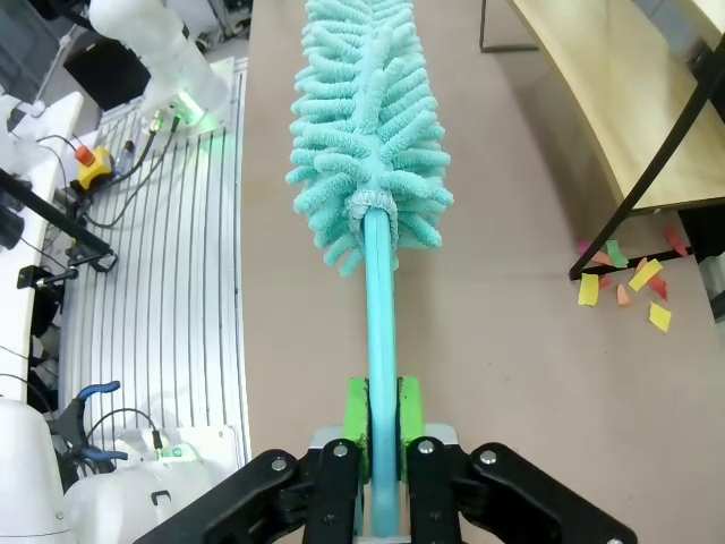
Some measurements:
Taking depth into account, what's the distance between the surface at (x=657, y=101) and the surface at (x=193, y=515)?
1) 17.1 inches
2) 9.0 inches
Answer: 1
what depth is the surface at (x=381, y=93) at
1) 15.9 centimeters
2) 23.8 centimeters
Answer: 1
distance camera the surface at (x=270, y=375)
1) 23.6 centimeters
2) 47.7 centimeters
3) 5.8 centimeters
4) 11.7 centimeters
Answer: 2
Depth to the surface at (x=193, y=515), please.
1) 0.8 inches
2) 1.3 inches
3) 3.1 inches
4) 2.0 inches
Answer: 3
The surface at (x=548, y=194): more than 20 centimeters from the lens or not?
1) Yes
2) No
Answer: 1
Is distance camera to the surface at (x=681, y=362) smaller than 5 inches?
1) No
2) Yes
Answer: 1
